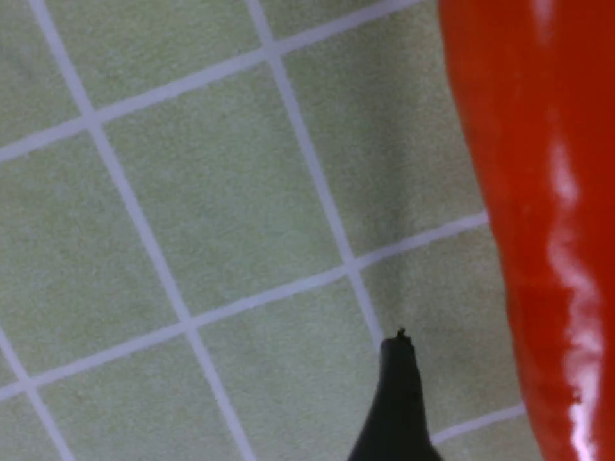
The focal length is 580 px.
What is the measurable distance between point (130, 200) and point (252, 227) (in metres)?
0.028

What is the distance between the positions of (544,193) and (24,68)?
0.343ft

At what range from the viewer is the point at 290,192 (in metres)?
0.131

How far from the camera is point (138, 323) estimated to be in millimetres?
136

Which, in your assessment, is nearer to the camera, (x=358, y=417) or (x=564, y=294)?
(x=564, y=294)

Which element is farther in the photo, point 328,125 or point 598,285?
point 328,125

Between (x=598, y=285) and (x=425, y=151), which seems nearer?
(x=598, y=285)

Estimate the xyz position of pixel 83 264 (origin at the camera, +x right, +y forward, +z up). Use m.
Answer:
(-0.051, 0.132, -0.008)

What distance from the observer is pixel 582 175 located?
3.54 inches

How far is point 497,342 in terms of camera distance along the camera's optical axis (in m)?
0.142

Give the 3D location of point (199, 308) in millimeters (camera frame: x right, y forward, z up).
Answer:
(-25, 136, -18)

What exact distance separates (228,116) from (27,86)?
42 mm

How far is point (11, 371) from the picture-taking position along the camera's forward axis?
137 millimetres

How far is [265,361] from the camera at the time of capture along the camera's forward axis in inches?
5.51

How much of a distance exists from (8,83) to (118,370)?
0.068m

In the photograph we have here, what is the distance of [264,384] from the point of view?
141 millimetres

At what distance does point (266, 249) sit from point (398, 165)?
0.116 feet

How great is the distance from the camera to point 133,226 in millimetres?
131

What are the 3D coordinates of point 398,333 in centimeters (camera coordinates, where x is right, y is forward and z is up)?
(2.2, 13.9, -2.5)

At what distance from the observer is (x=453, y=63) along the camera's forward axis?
0.319 feet
